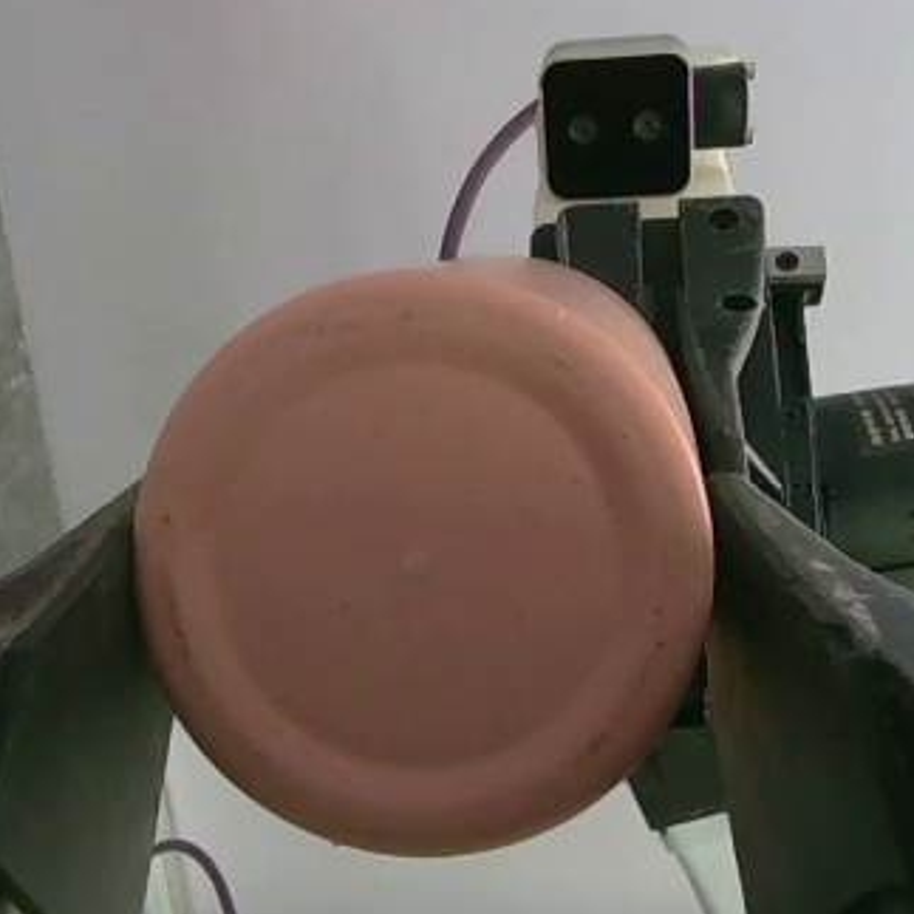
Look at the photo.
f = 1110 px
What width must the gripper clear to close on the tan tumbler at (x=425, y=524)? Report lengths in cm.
5.9

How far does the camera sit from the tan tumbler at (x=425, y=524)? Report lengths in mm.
110

